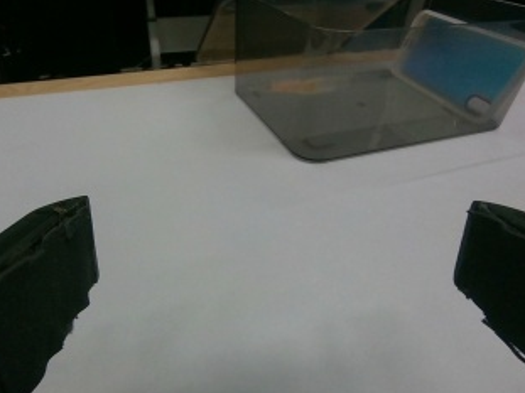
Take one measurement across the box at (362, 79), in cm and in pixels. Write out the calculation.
Real size ≈ 25.7 cm
Endpoints: (235, 79), (524, 79)
Apparent size = 524 - 235 = 289 px
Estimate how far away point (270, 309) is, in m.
0.183
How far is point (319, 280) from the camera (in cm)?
19.7
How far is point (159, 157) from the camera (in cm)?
28.7
